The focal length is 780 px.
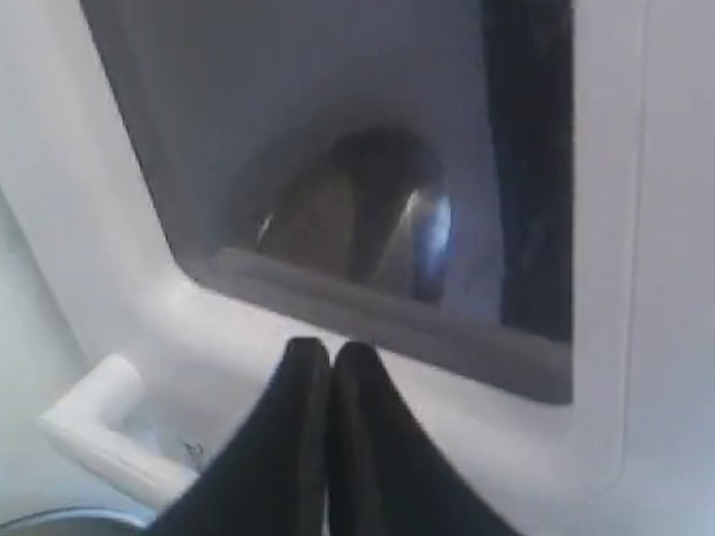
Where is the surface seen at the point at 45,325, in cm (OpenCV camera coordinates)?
(-11.0, 2.0, 27.7)

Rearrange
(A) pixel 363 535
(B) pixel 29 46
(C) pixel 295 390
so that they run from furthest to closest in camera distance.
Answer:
(B) pixel 29 46, (C) pixel 295 390, (A) pixel 363 535

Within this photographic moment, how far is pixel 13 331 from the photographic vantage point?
0.267m

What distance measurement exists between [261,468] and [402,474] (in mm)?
14

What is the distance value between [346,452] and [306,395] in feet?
0.033

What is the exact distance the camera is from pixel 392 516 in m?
0.076

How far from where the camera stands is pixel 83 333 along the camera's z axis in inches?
10.37

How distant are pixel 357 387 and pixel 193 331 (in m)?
0.144

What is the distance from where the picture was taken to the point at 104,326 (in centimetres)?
25.3

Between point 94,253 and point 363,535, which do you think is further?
point 94,253

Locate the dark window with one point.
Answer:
[304, 85]

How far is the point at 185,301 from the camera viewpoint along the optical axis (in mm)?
242

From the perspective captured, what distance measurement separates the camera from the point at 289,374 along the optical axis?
104 millimetres

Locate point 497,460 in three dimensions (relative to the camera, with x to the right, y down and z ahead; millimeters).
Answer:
(33, 45, 194)

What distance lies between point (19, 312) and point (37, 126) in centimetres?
8.5

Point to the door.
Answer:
(621,164)

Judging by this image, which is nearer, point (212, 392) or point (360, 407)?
point (360, 407)

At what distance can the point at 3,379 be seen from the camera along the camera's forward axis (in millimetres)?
267

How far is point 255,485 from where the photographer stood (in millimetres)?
79

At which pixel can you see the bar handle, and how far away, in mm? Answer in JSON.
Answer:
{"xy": [97, 427], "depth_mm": 258}
